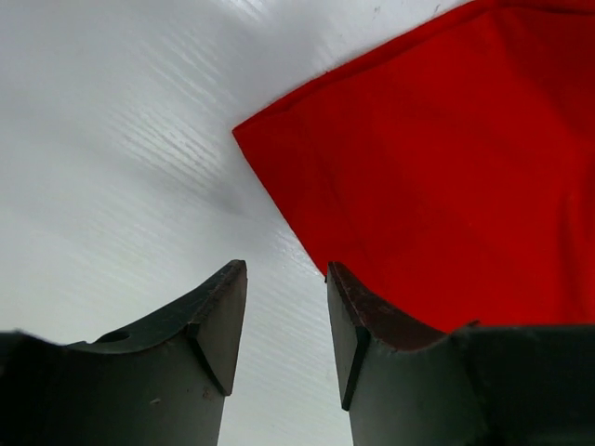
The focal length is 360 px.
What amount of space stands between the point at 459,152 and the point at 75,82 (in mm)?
166

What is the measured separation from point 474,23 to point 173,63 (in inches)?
4.73

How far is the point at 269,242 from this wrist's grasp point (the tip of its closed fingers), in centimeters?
3.5

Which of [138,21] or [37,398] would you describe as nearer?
[37,398]

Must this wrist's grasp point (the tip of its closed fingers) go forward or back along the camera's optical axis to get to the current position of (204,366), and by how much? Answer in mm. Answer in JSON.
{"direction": "back", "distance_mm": 64}

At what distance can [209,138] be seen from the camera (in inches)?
6.19

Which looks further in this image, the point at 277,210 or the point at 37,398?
the point at 277,210

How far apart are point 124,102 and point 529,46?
0.547ft

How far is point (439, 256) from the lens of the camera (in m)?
0.188

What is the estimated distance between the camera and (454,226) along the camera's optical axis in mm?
181

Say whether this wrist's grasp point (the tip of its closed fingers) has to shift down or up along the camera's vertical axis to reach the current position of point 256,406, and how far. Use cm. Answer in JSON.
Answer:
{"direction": "down", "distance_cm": 10.0}

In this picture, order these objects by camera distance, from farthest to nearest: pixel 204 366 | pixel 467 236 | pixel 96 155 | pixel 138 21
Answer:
pixel 467 236, pixel 96 155, pixel 138 21, pixel 204 366

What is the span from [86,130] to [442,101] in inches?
6.00

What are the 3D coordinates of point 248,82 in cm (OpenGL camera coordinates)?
(-2.1, 6.0, -14.8)

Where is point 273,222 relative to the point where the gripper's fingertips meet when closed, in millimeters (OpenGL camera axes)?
(-7, 19, -27)

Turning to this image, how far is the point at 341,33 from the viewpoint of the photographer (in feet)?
0.465

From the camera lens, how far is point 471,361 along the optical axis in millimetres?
33

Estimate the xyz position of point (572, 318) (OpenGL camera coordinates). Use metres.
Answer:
(0.153, -0.051, -0.202)

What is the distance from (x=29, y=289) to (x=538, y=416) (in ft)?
0.740

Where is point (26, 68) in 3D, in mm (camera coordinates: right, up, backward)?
(-107, 63, -141)

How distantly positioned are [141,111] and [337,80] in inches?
3.25

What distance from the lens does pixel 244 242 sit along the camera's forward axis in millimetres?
181

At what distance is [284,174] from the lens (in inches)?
6.56

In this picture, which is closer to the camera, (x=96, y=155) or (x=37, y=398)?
(x=37, y=398)

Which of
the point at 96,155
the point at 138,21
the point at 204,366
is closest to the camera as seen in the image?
the point at 204,366

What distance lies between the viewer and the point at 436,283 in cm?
19.5

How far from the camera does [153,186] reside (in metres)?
0.166
